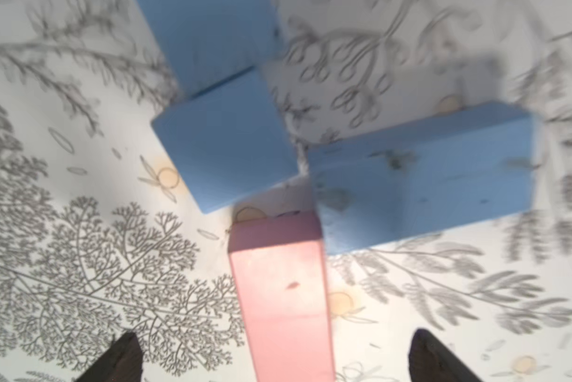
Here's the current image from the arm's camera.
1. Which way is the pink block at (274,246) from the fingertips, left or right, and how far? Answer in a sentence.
To be in line with the pink block at (274,246), the fingertips should slide 0.1 centimetres to the right.
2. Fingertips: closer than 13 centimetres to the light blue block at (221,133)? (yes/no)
Yes
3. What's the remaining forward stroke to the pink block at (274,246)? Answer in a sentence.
Moving straight along its axis, the tool tip reaches the level of the pink block at (274,246) after 1.3 centimetres.
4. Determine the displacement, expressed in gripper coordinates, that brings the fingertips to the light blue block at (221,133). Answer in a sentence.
Move 1.3 centimetres to the left, 5.8 centimetres up and 1.5 centimetres forward.
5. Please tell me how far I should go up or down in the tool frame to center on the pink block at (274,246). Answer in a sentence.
Aligning the fingers with the pink block at (274,246), as seen in the wrist camera, takes a vertical move of 2.4 centimetres up.
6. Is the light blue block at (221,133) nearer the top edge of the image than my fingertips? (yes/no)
Yes.
